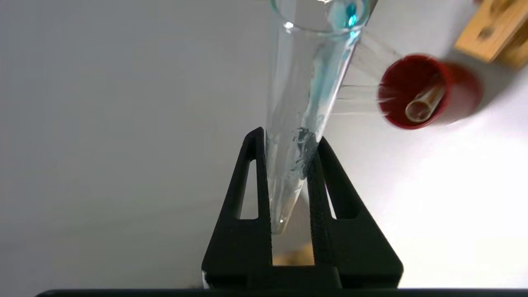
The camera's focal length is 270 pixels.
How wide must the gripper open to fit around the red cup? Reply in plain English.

The width across the red cup works out to 7.3 cm.

